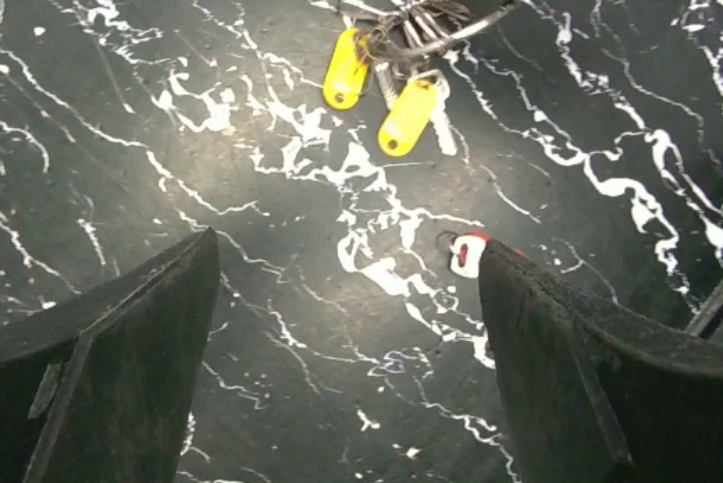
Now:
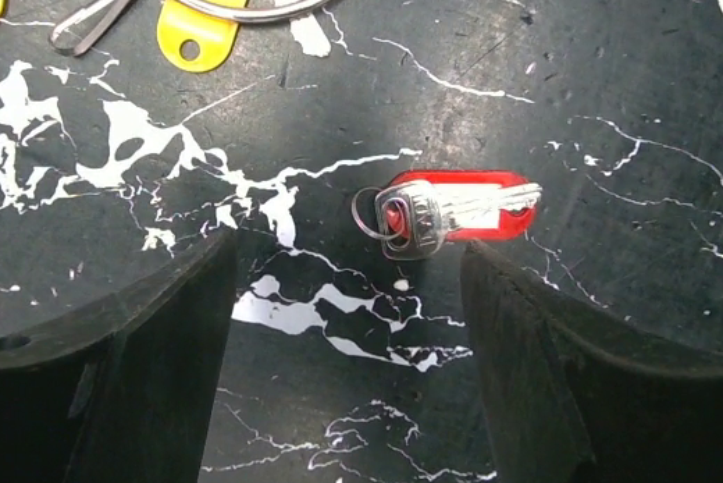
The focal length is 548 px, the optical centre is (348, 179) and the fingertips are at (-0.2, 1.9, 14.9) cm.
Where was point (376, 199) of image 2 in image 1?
[456, 240]
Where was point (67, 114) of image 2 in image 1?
[332, 141]
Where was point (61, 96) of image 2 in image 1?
[333, 131]
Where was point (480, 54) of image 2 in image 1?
[524, 191]
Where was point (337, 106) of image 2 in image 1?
[453, 188]
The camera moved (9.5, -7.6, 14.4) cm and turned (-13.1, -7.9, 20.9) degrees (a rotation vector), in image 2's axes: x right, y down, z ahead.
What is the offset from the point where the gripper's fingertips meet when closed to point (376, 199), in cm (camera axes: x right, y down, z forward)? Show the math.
Match in image 1: (456, 240)
Lens distortion: small
Corrected for the turn = (456, 240) rotated by (13.1, 7.9, -20.9) degrees = (530, 58)
Parallax in x = 530 - 376 = 154 px
Pixels from centre = 530 - 348 = 182 px
Depth = (focal length * move right - pixels from centre * move ahead) / parallax = (548 * 9.5 - 182 * 14.4) / 154 = (5206 - 2620.8) / 154 = 2585.2 / 154 = 16.8 cm
Right of the camera = (x - centre x) * depth / focal length = (376 - 348) * 16.8 / 548 = 0.9 cm
Down from the camera = (y - centre y) * depth / focal length = (199 - 179) * 16.8 / 548 = 0.6 cm
Offset = (right, down, depth) - fingertips = (0.9, 0.6, 16.8) - (-0.2, 1.9, 14.9) = (1.1, -1.3, 1.9) cm
Between the fingers? no
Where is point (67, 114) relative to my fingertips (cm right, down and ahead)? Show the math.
Match in image 1: (332, 141)
Lens distortion: small
Corrected for the turn = (332, 141) rotated by (13.1, 7.9, -20.9) degrees = (371, 8)
Parallax in x = 371 - 67 = 304 px
Pixels from centre = 371 - 348 = 23 px
Depth = (focal length * move right - pixels from centre * move ahead) / parallax = (548 * 9.5 - 23 * 14.4) / 304 = (5206 - 331.2) / 304 = 4874.8 / 304 = 16.0 cm
Right of the camera = (x - centre x) * depth / focal length = (67 - 348) * 16.0 / 548 = -8.2 cm
Down from the camera = (y - centre y) * depth / focal length = (114 - 179) * 16.0 / 548 = -1.9 cm
Offset = (right, down, depth) - fingertips = (-8.2, -1.9, 16.0) - (-0.2, 1.9, 14.9) = (-8.0, -3.8, 1.1) cm
Between the fingers? no
